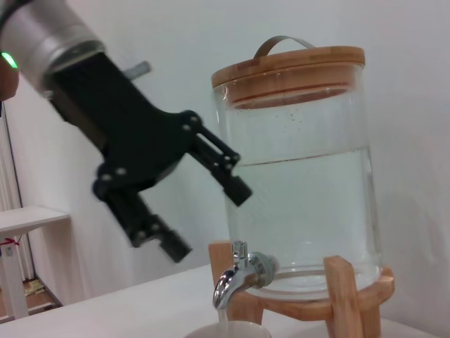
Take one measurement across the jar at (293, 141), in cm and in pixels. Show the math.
True size ≈ 26.5 cm
Opposite edges: (285, 36), (306, 299)
Size in pixels = √((306 - 285)² + (299 - 36)²) = 264 px
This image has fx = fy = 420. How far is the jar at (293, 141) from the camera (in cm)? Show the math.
Depth = focal length · true size / size in pixels = 420 · 26.5 / 264 = 42.2 cm
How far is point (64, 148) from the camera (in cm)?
184.3
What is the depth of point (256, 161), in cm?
39.8
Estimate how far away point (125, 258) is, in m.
1.416
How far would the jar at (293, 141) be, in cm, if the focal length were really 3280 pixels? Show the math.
Depth = focal length · true size / size in pixels = 3280 · 26.5 / 264 = 329.2 cm
